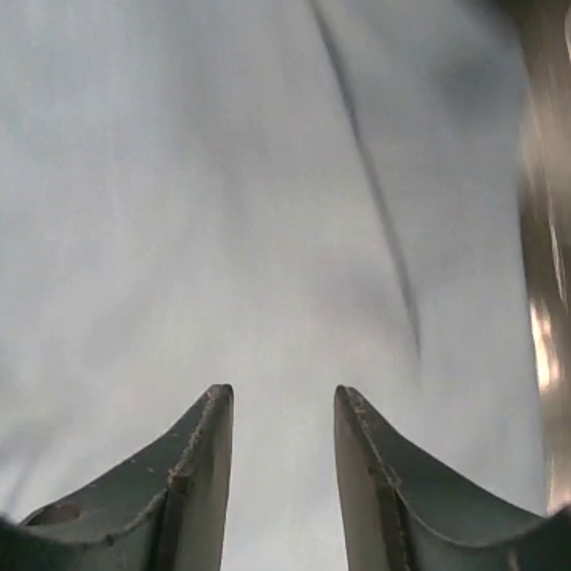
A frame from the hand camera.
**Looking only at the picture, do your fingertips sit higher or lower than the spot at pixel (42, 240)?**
The fingertips are lower in the picture.

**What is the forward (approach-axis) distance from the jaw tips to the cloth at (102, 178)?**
10.4 cm ahead.

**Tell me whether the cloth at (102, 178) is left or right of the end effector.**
Hmm, left.

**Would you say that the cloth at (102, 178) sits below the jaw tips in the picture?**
No.

